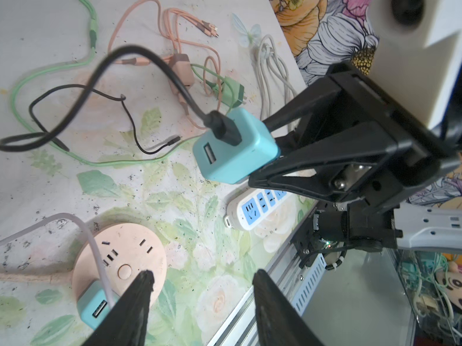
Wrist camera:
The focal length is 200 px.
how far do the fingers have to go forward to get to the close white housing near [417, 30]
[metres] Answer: It's 0.040 metres.
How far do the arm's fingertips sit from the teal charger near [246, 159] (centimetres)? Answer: Close to 6.4 centimetres.
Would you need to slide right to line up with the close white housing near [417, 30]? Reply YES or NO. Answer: YES
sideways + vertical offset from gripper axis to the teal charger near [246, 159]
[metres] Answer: Shift 0.025 metres right and 0.043 metres up.
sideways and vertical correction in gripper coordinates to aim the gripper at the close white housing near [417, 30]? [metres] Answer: Go 0.094 metres right and 0.100 metres up.
